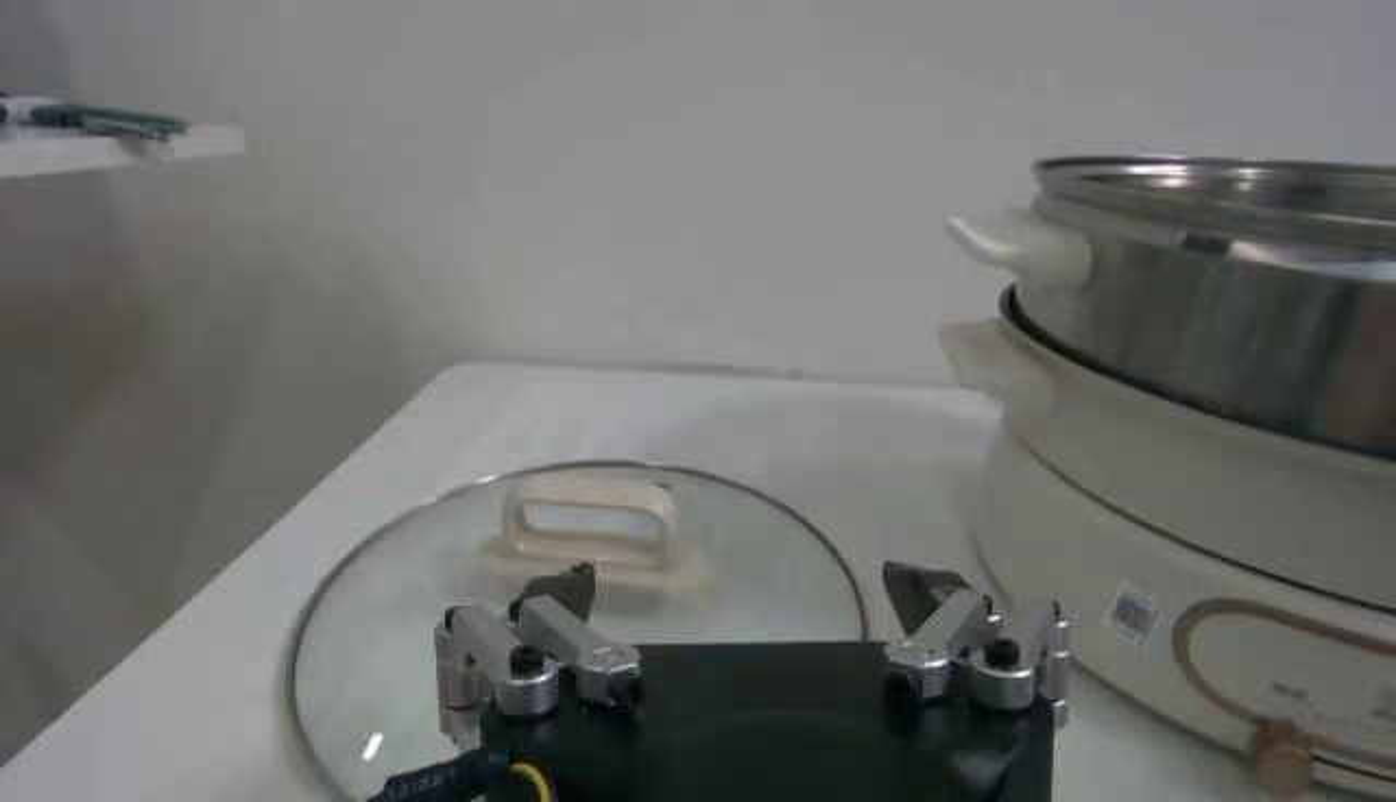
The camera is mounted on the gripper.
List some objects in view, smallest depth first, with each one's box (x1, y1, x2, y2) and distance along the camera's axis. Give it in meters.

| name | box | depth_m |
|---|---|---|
| stainless steel steamer pot | [949, 157, 1396, 458] | 0.239 |
| white electric cooker | [942, 307, 1396, 798] | 0.267 |
| glass pot lid | [286, 462, 866, 800] | 0.359 |

